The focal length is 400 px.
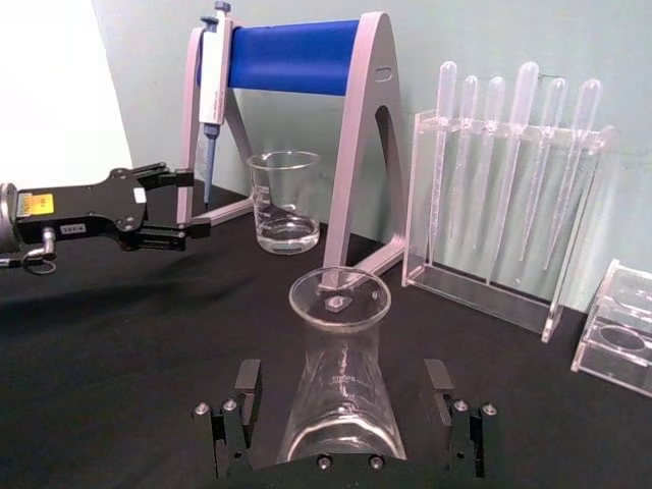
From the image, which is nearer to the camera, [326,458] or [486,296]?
[326,458]

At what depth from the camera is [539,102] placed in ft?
1.082

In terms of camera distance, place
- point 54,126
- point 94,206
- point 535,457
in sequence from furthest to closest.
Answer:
point 54,126, point 94,206, point 535,457

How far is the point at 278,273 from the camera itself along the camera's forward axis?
0.479m

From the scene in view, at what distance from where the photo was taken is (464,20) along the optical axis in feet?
1.250

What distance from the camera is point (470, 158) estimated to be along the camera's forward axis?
0.418m

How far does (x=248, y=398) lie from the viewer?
0.477ft

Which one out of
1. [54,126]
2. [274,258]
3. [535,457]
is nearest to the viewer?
[535,457]

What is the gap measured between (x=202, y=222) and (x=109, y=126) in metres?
0.791

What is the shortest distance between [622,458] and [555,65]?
1.009ft

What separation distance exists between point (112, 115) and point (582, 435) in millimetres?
1077

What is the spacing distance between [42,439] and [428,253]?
1.291 feet

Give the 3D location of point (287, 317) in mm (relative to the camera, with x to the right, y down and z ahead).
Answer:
(-36, 73, 402)

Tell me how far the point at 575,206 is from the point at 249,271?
350mm

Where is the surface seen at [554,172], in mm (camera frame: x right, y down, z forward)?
(216, -68, 373)

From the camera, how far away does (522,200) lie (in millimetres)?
399

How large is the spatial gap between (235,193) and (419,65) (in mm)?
422

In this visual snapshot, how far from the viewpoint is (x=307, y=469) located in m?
0.101

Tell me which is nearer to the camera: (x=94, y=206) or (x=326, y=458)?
(x=326, y=458)

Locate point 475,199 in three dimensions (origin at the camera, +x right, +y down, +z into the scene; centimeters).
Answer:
(16.4, -4.9, 43.2)

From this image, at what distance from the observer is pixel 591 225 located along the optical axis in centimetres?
37.0

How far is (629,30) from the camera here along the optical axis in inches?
11.99

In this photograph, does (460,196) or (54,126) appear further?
(54,126)
